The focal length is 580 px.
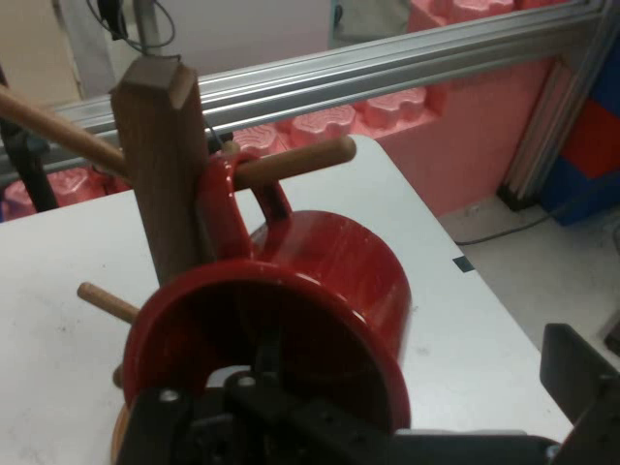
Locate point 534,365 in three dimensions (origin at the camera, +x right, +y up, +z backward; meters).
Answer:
(0.182, -0.109, -0.480)

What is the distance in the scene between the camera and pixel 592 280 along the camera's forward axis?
1.283 meters

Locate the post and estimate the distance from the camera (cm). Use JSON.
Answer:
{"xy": [165, 165], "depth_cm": 19.5}

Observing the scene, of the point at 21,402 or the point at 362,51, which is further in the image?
the point at 362,51

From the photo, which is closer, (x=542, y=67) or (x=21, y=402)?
(x=21, y=402)

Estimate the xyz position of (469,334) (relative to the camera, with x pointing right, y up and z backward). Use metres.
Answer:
(0.134, -0.087, -0.497)

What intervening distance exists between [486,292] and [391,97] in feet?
2.044

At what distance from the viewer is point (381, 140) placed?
107.7 cm

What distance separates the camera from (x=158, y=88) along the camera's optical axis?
0.177 m

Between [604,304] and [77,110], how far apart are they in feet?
3.542

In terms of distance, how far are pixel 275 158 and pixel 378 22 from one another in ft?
6.276

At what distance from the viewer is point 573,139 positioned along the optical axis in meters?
1.250

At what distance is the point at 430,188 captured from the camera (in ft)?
4.202

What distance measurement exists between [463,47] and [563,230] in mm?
639

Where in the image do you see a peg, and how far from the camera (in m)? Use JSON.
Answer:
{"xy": [295, 163], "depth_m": 0.196}

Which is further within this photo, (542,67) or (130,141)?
(542,67)

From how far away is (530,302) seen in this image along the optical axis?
1240mm

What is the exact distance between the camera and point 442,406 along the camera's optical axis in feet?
1.487

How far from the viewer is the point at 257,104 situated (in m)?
0.821
